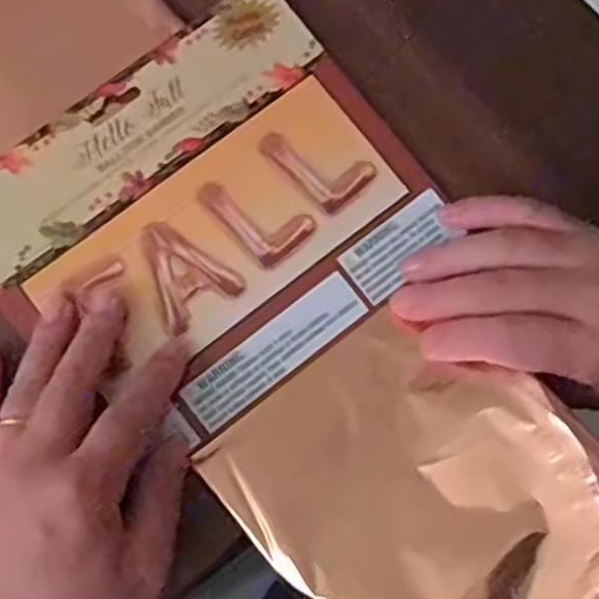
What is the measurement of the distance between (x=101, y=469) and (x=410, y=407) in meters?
0.130

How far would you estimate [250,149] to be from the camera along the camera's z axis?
34.9cm

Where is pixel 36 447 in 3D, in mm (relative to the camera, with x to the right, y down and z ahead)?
(-99, 56, 274)

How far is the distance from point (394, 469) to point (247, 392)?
72mm

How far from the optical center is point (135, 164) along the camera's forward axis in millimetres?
344

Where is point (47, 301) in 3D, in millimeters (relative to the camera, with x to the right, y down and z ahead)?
(-113, 1, 327)

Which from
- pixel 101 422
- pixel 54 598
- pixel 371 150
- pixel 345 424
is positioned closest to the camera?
pixel 54 598

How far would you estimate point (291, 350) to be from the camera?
0.334 metres

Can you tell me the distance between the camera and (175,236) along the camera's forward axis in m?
0.339

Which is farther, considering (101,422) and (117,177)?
(117,177)

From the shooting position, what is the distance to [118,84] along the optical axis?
1.152ft

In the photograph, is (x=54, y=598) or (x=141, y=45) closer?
(x=54, y=598)

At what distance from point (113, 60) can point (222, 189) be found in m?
0.083

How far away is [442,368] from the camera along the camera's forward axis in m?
0.315

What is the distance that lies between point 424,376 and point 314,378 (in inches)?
1.91

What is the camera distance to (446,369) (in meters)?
0.315

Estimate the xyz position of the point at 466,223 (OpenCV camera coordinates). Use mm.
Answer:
(73, -33, 328)

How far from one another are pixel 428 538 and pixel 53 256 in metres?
0.203

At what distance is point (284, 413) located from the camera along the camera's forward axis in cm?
32.8

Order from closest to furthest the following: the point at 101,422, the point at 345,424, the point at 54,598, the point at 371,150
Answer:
1. the point at 54,598
2. the point at 101,422
3. the point at 345,424
4. the point at 371,150

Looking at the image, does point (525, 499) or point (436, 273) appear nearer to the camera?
point (525, 499)

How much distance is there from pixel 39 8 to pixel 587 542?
0.336 meters

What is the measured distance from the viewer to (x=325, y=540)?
0.986 ft
